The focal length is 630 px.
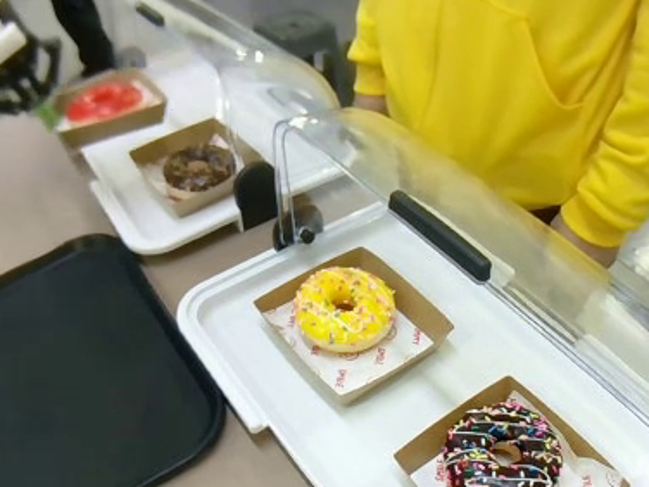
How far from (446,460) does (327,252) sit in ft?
0.941

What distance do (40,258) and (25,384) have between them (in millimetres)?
180

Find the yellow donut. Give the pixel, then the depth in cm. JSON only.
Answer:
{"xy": [344, 309], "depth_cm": 59.5}

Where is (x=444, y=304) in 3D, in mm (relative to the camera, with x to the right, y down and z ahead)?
(117, 59, 608)

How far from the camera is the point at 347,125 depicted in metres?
0.559

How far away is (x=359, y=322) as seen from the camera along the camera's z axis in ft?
1.851

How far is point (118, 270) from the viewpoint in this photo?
70.2cm

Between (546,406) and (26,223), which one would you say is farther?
(26,223)

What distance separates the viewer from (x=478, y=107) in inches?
23.62

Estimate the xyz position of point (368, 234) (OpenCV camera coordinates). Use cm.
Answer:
(4.8, -1.1, 69.7)

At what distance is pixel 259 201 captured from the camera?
711mm

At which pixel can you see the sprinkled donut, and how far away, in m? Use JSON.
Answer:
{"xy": [501, 456], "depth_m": 0.458}

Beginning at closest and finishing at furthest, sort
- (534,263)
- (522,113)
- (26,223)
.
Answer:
(534,263)
(522,113)
(26,223)

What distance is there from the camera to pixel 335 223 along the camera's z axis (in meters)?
0.704

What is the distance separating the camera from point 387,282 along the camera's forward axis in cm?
62.2

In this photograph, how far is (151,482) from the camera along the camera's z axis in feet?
1.643

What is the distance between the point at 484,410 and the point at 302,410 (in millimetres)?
162

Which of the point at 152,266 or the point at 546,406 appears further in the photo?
the point at 152,266

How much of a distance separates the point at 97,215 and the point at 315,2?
3.935ft
